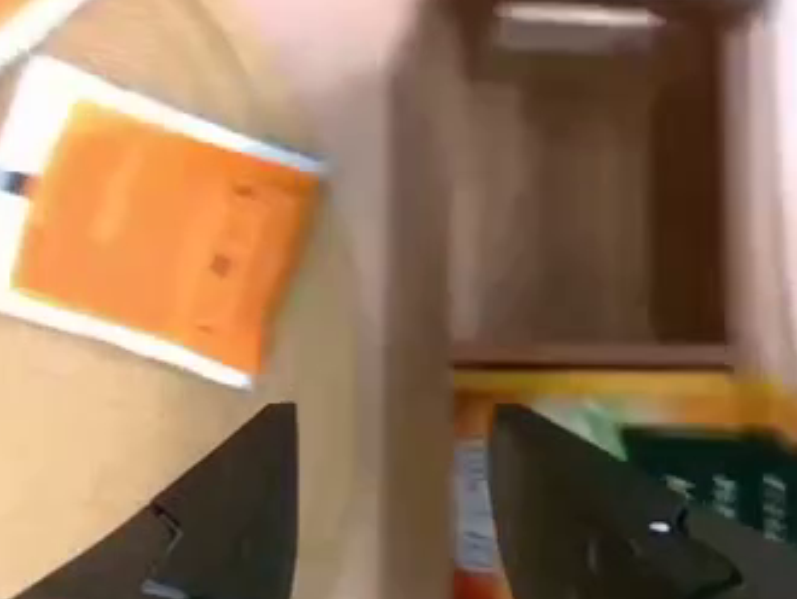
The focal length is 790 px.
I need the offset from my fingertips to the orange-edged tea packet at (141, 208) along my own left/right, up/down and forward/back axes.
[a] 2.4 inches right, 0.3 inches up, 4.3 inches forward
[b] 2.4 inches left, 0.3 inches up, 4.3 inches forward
[b]
